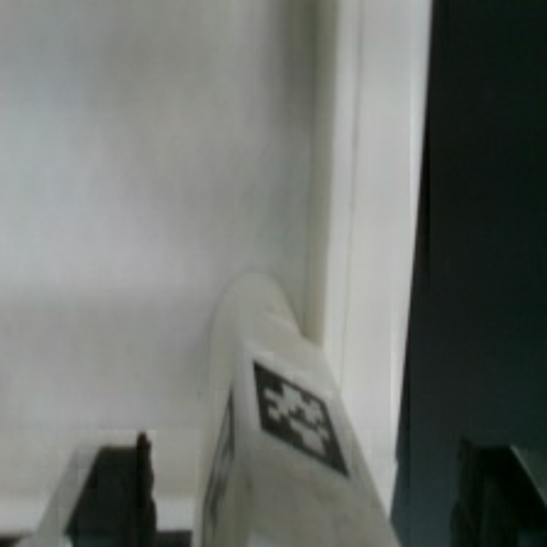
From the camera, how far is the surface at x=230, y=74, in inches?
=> 5.2in.
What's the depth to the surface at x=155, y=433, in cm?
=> 14.4cm.
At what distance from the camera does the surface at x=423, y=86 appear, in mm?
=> 116mm.
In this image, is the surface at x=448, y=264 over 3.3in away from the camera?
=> Yes.
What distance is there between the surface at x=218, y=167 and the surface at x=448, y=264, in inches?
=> 3.7in.
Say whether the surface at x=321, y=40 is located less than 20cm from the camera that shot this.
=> Yes.
